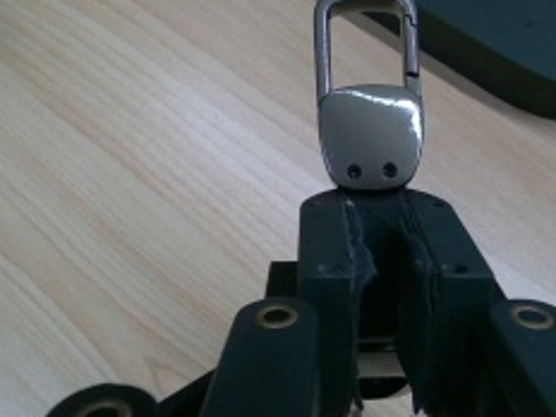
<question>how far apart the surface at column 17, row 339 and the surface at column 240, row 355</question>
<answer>20.6cm.</answer>
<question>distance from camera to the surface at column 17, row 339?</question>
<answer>23.7cm.</answer>
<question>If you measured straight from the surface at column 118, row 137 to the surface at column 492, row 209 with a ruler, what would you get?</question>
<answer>18.6cm.</answer>
